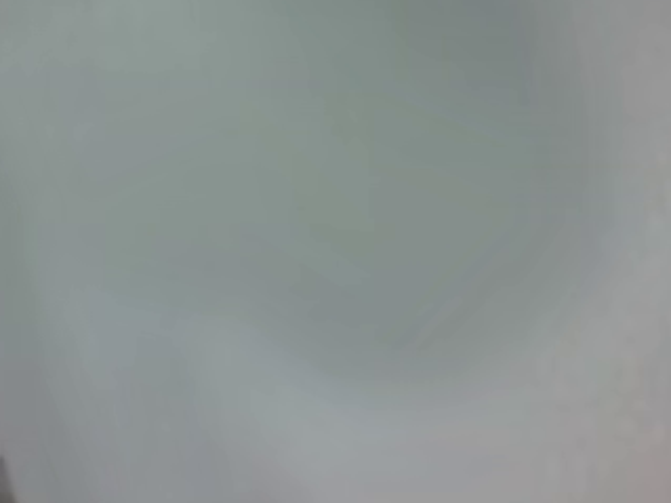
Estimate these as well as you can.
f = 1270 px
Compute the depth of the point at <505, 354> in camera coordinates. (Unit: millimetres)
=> approx. 223 mm
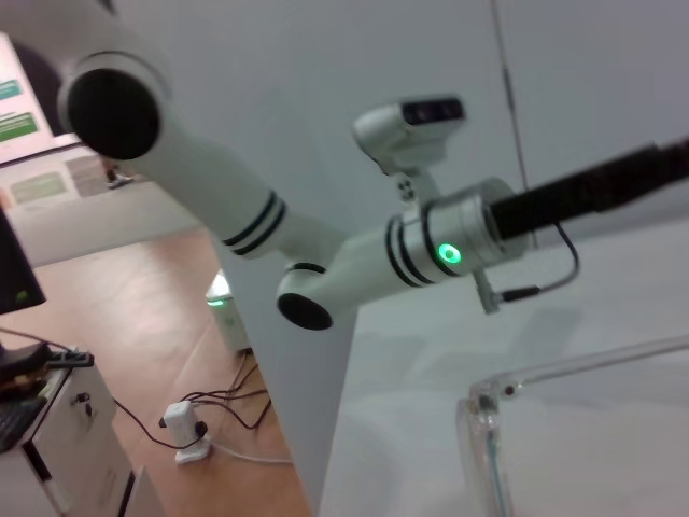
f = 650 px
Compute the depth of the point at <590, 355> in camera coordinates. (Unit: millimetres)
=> approx. 559 mm
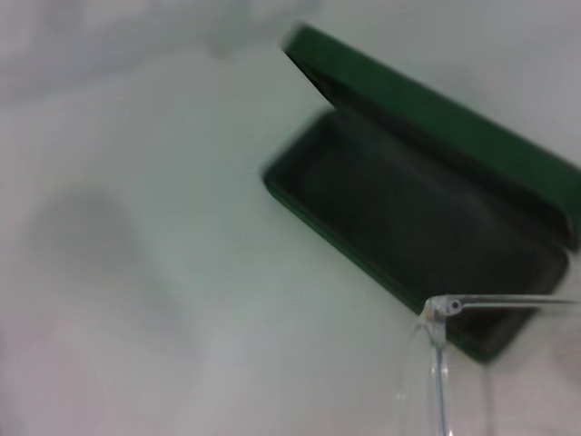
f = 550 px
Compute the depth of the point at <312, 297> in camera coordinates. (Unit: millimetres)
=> approx. 310 mm
